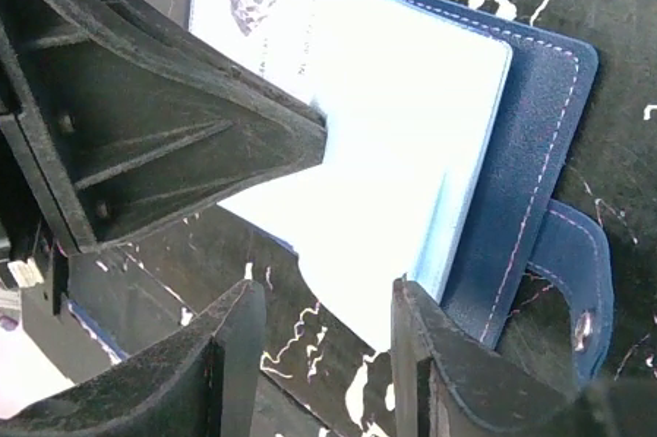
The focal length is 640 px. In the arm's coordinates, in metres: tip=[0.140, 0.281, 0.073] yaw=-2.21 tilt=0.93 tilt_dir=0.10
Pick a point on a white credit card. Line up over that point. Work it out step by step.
White credit card: pixel (392, 69)
Where the gripper would land: (449, 245)
Error right in the image: about -0.020 m
Error up in the image: about 0.051 m
Image right, in the arm's axes = (cos(yaw), sin(yaw)) = (cos(-2.21), sin(-2.21)) = (-0.597, -0.803)
Image up, in the arm's axes = (-sin(yaw), cos(yaw)) = (0.803, -0.597)
Move = error right * image right + error up * image up = -0.020 * (-0.597, -0.803) + 0.051 * (0.803, -0.597) = (0.053, -0.014) m
Target = tip + move = (0.140, 0.281) + (0.053, -0.014) = (0.193, 0.267) m
Distance to move = sqrt(0.053^2 + (-0.014)^2) = 0.055 m
Lined up before the move (within 0.02 m)? 0.055 >= 0.02, so no
